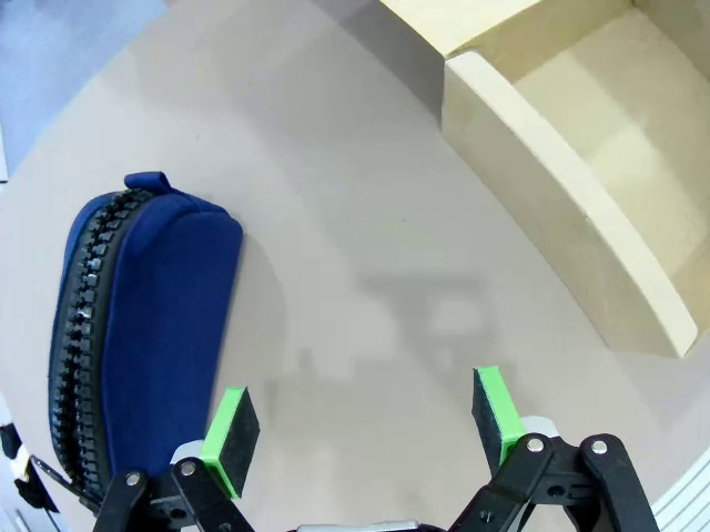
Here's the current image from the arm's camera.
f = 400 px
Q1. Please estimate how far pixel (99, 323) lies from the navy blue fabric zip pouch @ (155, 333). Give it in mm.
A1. 37 mm

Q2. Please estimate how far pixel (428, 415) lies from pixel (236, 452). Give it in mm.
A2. 143 mm

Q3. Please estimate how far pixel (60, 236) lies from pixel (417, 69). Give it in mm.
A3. 336 mm

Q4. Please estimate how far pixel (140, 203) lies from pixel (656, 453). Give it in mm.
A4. 368 mm

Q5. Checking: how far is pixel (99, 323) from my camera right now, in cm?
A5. 16.8 cm

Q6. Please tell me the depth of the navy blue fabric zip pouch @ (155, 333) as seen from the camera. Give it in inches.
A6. 7.9 in

